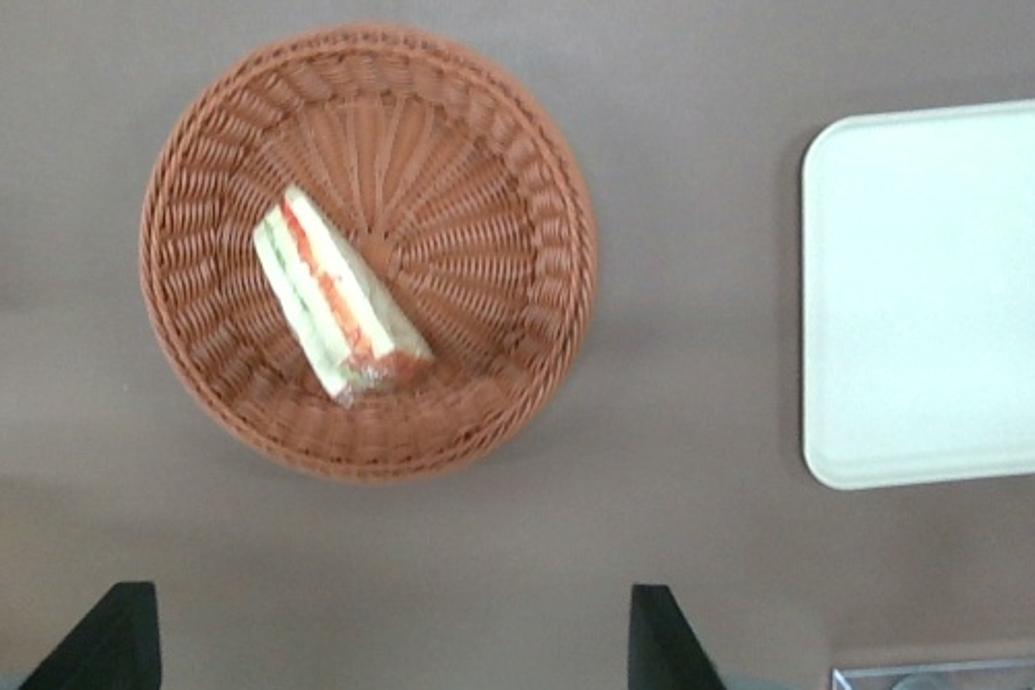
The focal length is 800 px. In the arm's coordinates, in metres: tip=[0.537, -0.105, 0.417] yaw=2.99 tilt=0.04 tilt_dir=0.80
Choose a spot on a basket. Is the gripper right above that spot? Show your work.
Basket: pixel (507, 143)
Spot straight below the gripper: (452, 299)
Gap right in the picture ~ 0.038 m
Gap up in the picture ~ 0.105 m
Picture right, in the arm's axes = (cos(yaw), sin(yaw)) = (cos(2.99), sin(2.99)) = (-0.989, 0.151)
Picture up, in the arm's axes = (-sin(yaw), cos(yaw)) = (-0.151, -0.989)
Move = gap right * picture right + gap up * picture up = 0.038 * (-0.989, 0.151) + 0.105 * (-0.151, -0.989) = (-0.053, -0.098) m
Target = tip + move = (0.537, -0.105) + (-0.053, -0.098) = (0.484, -0.203) m
Length of the move = sqrt((-0.053)**2 + (-0.098)**2) = 0.111 m
Lined up (within 0.02 m)? 0.111 >= 0.02, so no
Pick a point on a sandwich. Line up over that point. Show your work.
Sandwich: pixel (333, 298)
Spot straight below the gripper: (452, 299)
Gap right in the picture ~ -0.068 m
Gap up in the picture ~ 0.015 m
Picture right, in the arm's axes = (cos(yaw), sin(yaw)) = (cos(2.99), sin(2.99)) = (-0.989, 0.151)
Picture up, in the arm's axes = (-sin(yaw), cos(yaw)) = (-0.151, -0.989)
Move = gap right * picture right + gap up * picture up = -0.068 * (-0.989, 0.151) + 0.015 * (-0.151, -0.989) = (0.065, -0.025) m
Target = tip + move = (0.537, -0.105) + (0.065, -0.025) = (0.602, -0.130) m
Length of the move = sqrt(0.065**2 + (-0.025)**2) = 0.070 m
Lined up before the move (within 0.02 m)? 0.070 >= 0.02, so no
